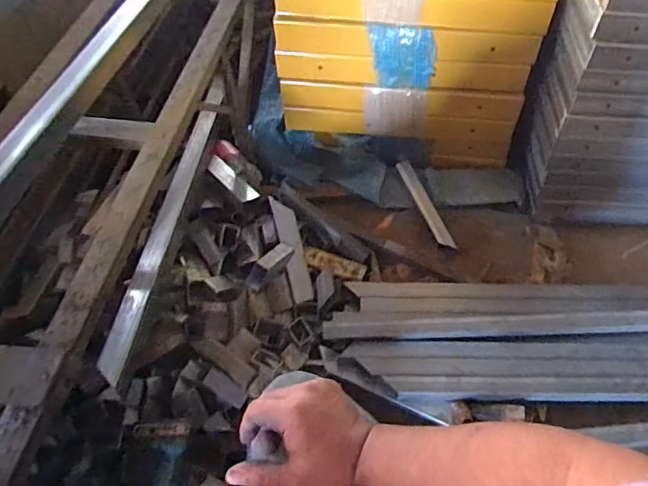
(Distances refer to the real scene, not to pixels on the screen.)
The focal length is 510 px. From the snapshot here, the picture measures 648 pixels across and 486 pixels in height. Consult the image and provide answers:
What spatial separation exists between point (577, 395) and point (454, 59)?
0.799 metres

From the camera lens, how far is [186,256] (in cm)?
118.0

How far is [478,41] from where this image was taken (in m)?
1.119

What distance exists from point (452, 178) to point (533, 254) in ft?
0.994

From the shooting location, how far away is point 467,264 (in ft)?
4.148

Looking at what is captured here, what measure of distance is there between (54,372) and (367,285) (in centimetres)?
66.4

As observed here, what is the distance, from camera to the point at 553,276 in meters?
1.224

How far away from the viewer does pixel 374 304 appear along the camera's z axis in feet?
3.852

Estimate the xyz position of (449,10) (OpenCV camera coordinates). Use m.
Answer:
(0.278, -0.512, 1.074)

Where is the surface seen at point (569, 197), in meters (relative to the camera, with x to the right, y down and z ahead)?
(0.622, -0.116, 1.212)

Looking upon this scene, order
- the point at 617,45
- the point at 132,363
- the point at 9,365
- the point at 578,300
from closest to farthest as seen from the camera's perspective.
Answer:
the point at 9,365 < the point at 617,45 < the point at 132,363 < the point at 578,300

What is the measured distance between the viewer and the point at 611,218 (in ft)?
4.162

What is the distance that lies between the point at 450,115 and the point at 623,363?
2.327ft

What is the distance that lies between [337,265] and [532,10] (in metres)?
0.736

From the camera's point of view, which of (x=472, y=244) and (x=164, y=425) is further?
(x=472, y=244)

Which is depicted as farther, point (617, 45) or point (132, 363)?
point (132, 363)

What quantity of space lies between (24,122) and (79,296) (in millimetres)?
251

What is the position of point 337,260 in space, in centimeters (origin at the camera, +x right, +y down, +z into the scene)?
(3.9, 4.3, 126.7)

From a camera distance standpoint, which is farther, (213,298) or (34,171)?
(213,298)

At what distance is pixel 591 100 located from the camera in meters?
0.977

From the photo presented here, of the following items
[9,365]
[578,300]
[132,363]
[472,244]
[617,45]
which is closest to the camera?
[9,365]

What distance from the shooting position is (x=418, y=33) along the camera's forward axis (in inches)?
43.87

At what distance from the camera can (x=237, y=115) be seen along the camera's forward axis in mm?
1368
